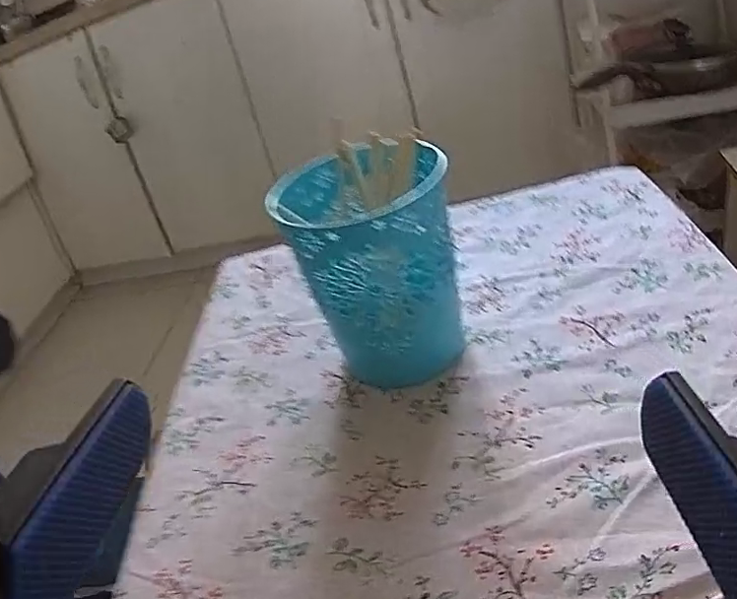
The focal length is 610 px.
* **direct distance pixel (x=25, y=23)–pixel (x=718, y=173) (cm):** 198
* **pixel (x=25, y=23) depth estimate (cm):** 155
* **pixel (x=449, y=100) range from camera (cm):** 129
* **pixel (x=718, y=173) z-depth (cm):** 107
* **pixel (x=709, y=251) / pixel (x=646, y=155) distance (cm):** 73
